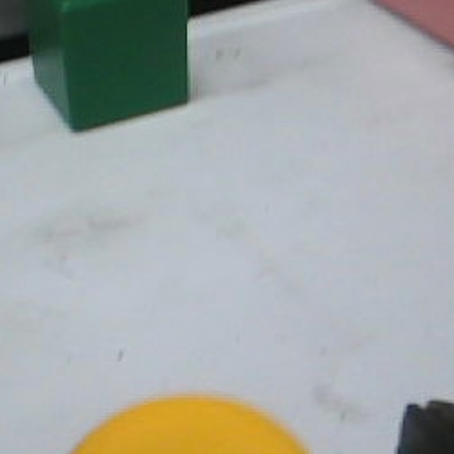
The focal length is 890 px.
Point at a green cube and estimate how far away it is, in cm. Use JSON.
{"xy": [104, 2], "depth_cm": 31.0}
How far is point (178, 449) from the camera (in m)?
0.122
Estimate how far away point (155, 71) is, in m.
0.334
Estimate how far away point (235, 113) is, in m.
0.346
